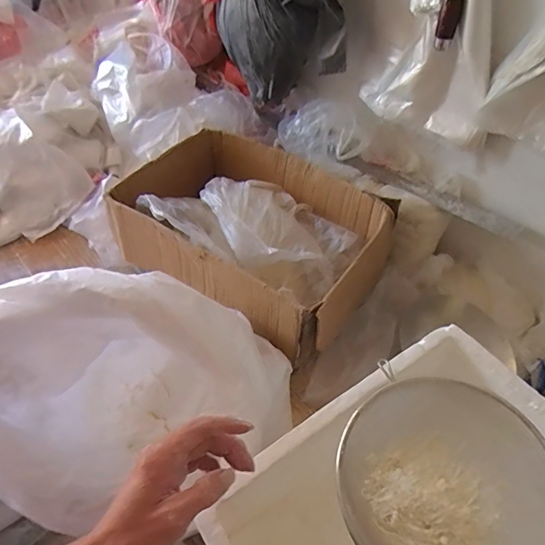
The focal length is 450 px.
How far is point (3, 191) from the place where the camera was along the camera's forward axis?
110.0 cm

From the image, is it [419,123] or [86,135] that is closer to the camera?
[419,123]

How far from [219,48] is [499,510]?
1.240 meters

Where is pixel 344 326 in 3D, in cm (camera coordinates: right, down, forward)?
(14.1, 10.7, 87.9)

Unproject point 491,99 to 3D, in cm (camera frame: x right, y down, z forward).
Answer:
(36.3, -28.6, 76.3)

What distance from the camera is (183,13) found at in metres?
1.194

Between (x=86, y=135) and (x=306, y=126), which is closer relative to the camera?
(x=306, y=126)

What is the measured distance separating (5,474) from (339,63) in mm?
887

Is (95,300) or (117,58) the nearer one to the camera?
(95,300)

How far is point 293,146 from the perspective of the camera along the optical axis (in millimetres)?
1033

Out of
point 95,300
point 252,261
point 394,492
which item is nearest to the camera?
point 394,492

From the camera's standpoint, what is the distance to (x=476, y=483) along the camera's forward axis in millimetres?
485

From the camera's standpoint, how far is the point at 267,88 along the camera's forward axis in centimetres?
106.1

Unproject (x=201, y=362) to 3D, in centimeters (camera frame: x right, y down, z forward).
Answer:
(-9.2, 11.6, 57.9)

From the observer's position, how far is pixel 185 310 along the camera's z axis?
1.919ft

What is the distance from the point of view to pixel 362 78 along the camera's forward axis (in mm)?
1023

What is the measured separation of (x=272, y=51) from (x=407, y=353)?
28.38 inches

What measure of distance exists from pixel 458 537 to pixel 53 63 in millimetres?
1405

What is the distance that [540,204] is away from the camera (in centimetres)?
86.7

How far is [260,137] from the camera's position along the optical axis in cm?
115.9

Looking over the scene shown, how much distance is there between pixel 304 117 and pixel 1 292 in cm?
68.8

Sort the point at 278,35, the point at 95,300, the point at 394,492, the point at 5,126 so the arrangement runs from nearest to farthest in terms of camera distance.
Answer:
the point at 394,492
the point at 95,300
the point at 278,35
the point at 5,126

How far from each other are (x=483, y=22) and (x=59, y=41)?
1256 mm
